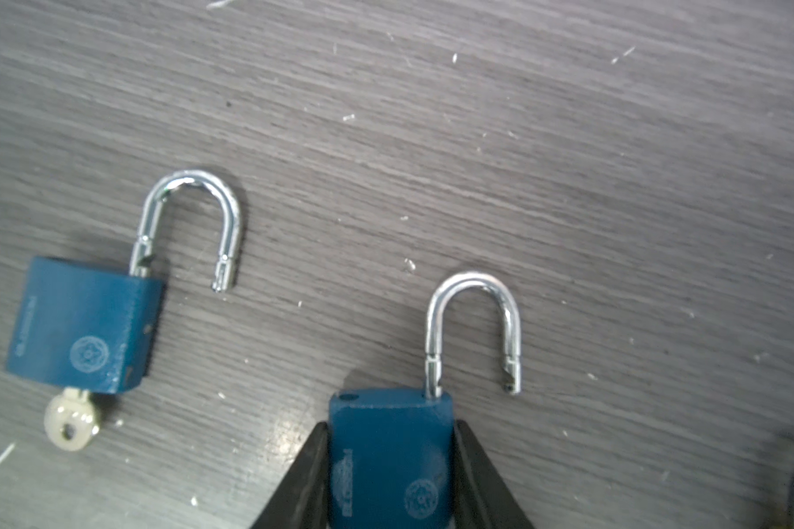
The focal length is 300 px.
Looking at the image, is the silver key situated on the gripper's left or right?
left

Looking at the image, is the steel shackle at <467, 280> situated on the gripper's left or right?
right

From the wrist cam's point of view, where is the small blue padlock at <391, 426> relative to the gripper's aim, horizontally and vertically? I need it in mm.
1mm right; 12mm up

